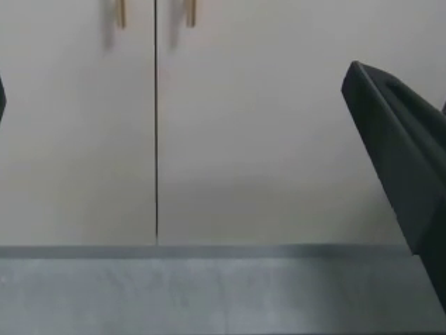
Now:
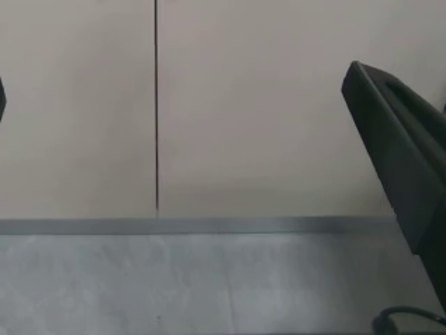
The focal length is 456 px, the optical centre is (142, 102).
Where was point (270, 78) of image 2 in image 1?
[263, 121]
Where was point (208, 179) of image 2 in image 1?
[205, 210]
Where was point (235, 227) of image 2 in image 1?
[231, 251]
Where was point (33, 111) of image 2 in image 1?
[39, 150]
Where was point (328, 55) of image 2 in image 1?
[317, 101]
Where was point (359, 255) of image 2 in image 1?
[349, 278]
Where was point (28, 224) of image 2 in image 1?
[33, 249]
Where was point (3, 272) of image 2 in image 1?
[9, 296]
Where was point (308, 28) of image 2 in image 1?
[298, 78]
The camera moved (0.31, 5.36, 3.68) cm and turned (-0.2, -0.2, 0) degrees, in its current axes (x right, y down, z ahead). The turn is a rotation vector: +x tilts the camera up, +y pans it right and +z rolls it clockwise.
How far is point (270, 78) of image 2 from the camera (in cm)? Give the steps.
Match in image 1: (263, 121)
Lens distortion: small
Without the rotation = (263, 121) rotated by (0.2, 0.2, 0) degrees = (265, 119)
Disparity in y = 119 - 78 = 41 px
Pixels from centre = 119 - 102 = 17 px
Depth = (focal length * move down - pixels from centre * move ahead) / disparity = (456 * 5.36 - 17 * 3.68) / 41 = (2444.16 - 62.56) / 41 = 2381.6 / 41 = 58.1 cm
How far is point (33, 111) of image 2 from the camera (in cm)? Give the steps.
Match in image 1: (39, 150)
Lens distortion: small
Without the rotation = (39, 150) rotated by (0.2, 0.2, 0) degrees = (41, 148)
Disparity in y = 148 - 111 = 37 px
Pixels from centre = 148 - 102 = 46 px
Depth = (focal length * move down - pixels from centre * move ahead) / disparity = (456 * 5.36 - 46 * 3.68) / 37 = (2444.16 - 169.28) / 37 = 2274.88 / 37 = 61.5 cm
